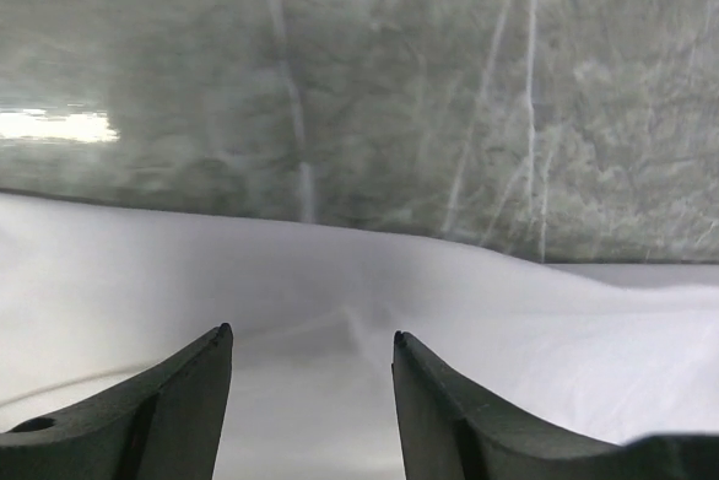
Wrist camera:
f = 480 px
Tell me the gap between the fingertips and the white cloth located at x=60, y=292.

Approximately 3.3 inches.

